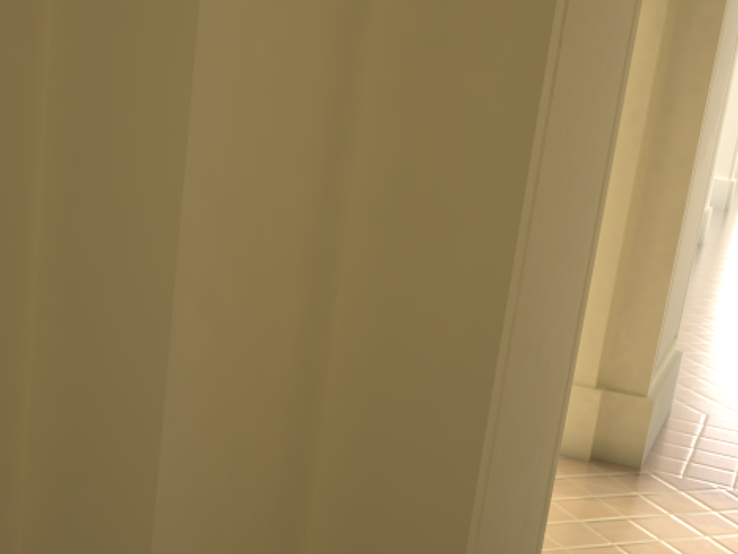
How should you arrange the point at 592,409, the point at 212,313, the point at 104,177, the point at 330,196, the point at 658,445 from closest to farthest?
the point at 104,177, the point at 212,313, the point at 330,196, the point at 592,409, the point at 658,445

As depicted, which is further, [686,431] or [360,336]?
[686,431]

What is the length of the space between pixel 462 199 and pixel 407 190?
148mm

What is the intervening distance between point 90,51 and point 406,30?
1044 mm

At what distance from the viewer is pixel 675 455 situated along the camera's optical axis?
8.39m

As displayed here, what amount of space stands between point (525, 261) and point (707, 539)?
3906 millimetres

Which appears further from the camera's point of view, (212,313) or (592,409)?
(592,409)

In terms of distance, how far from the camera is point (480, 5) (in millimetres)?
3446

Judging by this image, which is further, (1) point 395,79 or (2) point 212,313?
(1) point 395,79

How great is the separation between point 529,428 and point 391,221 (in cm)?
99

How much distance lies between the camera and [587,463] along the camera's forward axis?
8.02 meters

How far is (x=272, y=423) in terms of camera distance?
11.1 feet

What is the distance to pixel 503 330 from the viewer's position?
3568 millimetres

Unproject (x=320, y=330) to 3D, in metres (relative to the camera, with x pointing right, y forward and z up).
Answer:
(-0.12, 3.60, -0.14)

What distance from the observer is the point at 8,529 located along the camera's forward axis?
2873mm

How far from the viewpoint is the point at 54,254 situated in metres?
2.79

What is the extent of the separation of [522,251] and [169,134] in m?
1.23

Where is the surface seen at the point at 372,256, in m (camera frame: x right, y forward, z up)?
(0.01, 3.64, 0.05)

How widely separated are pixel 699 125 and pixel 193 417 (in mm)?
5384

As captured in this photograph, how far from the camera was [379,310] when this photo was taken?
3.65 m

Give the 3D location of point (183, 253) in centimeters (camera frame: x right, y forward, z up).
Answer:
(-36, 273, 4)

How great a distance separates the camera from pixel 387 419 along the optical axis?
369 centimetres

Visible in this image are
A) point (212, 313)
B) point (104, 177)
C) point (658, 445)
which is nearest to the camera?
point (104, 177)
